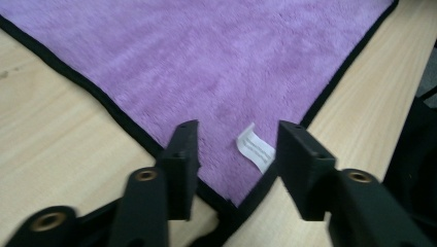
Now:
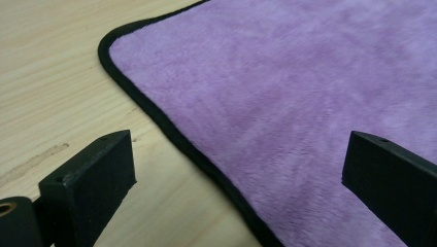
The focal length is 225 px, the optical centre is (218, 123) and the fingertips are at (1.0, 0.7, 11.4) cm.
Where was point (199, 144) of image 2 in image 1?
[75, 66]
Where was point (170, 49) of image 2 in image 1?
out of view
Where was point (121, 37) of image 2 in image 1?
out of view
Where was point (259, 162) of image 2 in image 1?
[126, 75]
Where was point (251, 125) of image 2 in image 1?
[124, 51]
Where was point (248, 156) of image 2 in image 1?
[118, 72]
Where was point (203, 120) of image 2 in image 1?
[81, 49]
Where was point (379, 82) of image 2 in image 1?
[236, 19]
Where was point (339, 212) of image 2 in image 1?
[185, 102]
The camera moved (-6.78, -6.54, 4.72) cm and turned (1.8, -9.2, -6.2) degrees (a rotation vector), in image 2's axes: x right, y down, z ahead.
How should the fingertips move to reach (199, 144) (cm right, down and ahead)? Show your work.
In image 1: (75, 66)
Lens distortion: small
Without the rotation = (75, 66) rotated by (-1.8, 9.2, 6.2) degrees = (128, 66)
Parallax in y = 66 − 144 = -78 px
Pixels from centre = 66 − 123 = -57 px
Depth = (focal length × move down − pixels from centre × move ahead) ÷ parallax = (225 × (-6.54) − (-57) × 4.72) ÷ (-78) = (-1471.5 − (-269.04)) ÷ (-78) = -1202.46 ÷ (-78) = 15.4 cm
Right of the camera = (x − centre x) × depth ÷ focal length = (199 − 218) × 15.4 ÷ 225 = -1.3 cm
Down from the camera = (y − centre y) × depth ÷ focal length = (144 − 123) × 15.4 ÷ 225 = 1.4 cm
Offset = (right, down, depth) − fingertips = (-1.3, 1.4, 15.4) − (1.0, 0.7, 11.4) = (-2.3, 0.7, 4.0) cm
Between the fingers? no
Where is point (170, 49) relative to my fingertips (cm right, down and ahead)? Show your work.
In image 1: out of view, so can't triangulate
Depth ≈ 19.8 cm
Right of the camera = (x − centre x) × depth ÷ focal length = (170 − 218) × 19.8 ÷ 225 = -4.2 cm
Down from the camera = (y − centre y) × depth ÷ focal length = (49 − 123) × 19.8 ÷ 225 = -6.5 cm
Offset = (right, down, depth) − fingertips = (-4.2, -6.5, 19.8) − (1.0, 0.7, 11.4) = (-5.2, -7.2, 8.4) cm
Between the fingers? no
